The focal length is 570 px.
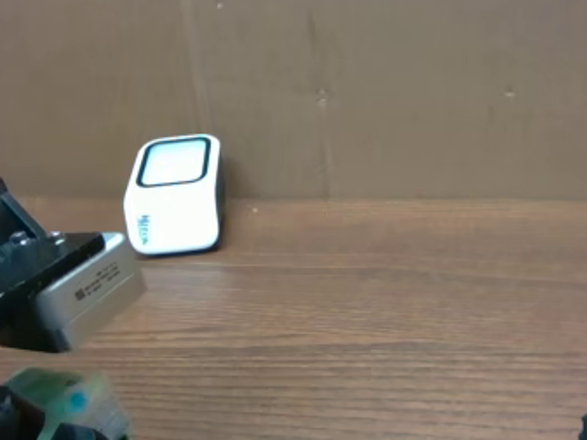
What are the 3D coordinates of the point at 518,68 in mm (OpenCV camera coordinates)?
(216, -146, 536)

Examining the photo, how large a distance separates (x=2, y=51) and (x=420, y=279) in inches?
22.81

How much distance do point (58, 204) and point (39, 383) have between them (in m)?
0.584

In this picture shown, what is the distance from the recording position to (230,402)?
36.8 centimetres

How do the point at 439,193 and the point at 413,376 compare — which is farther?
the point at 439,193

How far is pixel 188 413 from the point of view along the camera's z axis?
36.4 centimetres

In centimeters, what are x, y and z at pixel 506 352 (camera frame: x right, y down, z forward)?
(14.4, 9.0, 37.8)

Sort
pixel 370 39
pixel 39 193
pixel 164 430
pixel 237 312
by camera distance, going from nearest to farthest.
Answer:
pixel 164 430 → pixel 237 312 → pixel 370 39 → pixel 39 193

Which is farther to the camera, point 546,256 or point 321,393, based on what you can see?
point 546,256

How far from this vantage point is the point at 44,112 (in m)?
0.725

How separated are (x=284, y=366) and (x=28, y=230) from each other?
23.1 centimetres

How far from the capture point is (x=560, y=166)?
564 millimetres

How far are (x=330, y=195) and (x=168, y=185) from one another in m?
0.192

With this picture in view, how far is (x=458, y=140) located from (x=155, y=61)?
0.348 m

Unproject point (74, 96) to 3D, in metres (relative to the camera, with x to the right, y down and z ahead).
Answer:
(-0.269, -0.152, 0.700)

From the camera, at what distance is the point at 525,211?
56.5 cm

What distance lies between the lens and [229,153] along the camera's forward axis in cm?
67.0

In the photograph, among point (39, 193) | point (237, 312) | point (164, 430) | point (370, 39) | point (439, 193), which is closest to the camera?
point (164, 430)

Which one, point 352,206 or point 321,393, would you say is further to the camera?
point 352,206

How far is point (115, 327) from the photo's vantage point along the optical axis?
1.514ft

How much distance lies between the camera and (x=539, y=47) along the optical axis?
20.62 inches

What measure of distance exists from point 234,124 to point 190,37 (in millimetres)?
105

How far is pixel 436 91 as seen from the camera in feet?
1.865
